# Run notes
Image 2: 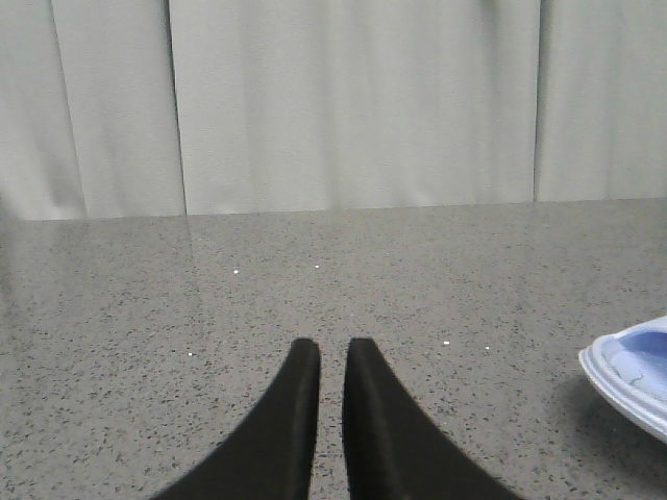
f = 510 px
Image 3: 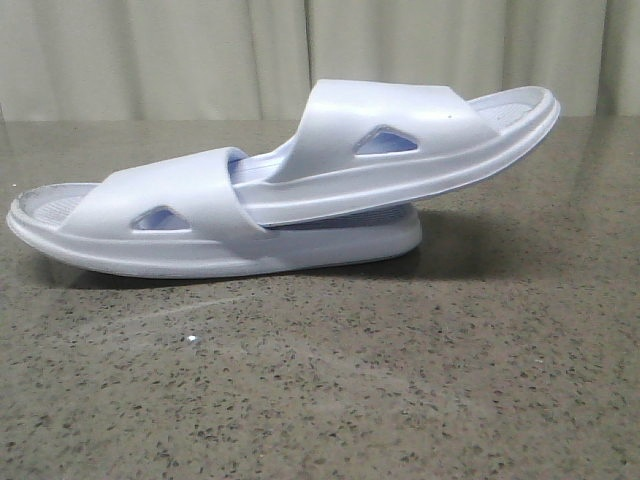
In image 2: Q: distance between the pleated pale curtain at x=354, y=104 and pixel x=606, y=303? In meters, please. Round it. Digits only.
0.38

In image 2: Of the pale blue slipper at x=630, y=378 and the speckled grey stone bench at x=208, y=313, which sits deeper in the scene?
speckled grey stone bench

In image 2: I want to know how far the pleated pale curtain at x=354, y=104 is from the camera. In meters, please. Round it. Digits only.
0.64

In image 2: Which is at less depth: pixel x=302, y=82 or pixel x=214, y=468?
pixel x=214, y=468

